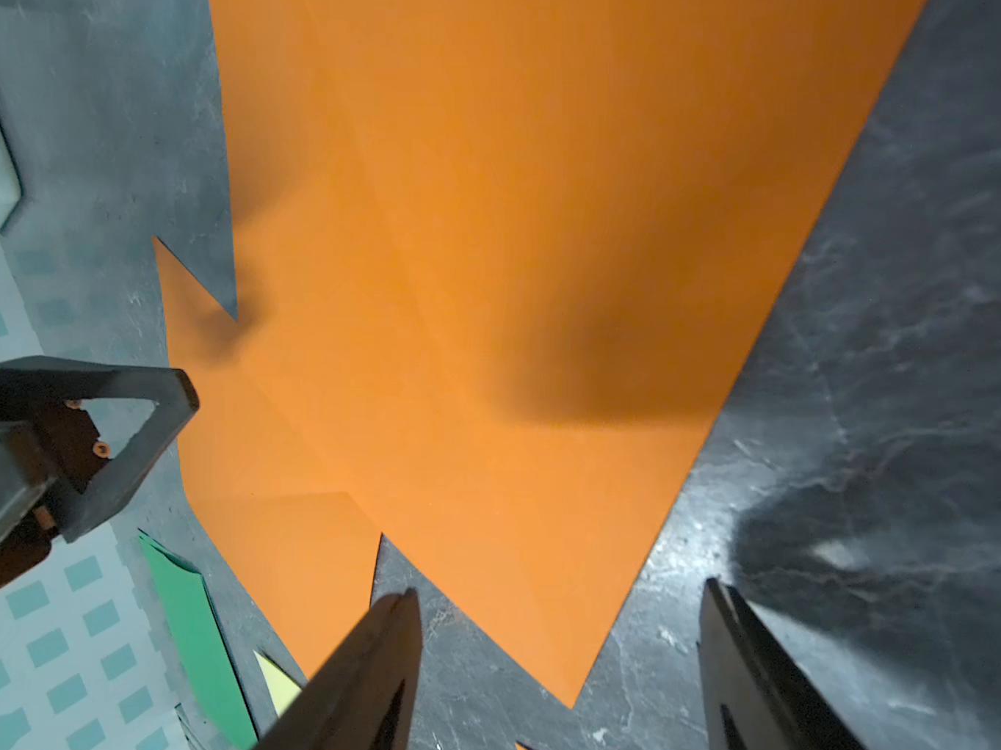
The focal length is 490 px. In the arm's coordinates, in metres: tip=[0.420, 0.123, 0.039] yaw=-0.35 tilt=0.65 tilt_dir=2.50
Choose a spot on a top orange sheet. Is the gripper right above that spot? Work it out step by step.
Top orange sheet: pixel (544, 127)
Spot straight below the gripper: (623, 554)
Gap right in the picture ≈ -0.020 m
Gap up in the picture ≈ 0.089 m
Picture right, in the arm's axes = (cos(yaw), sin(yaw)) = (cos(-0.35), sin(-0.35)) = (0.939, -0.343)
Picture up, in the arm's axes = (-sin(yaw), cos(yaw)) = (0.343, 0.939)
Move = gap right · picture right + gap up · picture up = -0.020 · (0.939, -0.343) + 0.089 · (0.343, 0.939) = (0.012, 0.090) m
Goal = tip + move = (0.420, 0.123) + (0.012, 0.090) = (0.432, 0.213) m
Length of the move = √(0.012² + 0.090²) = 0.091 m
Lined up (within 0.02 m)? 0.091 ≥ 0.02, so no
